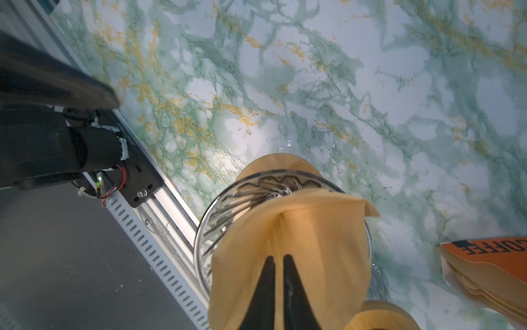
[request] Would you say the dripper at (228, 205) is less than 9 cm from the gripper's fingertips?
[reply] Yes
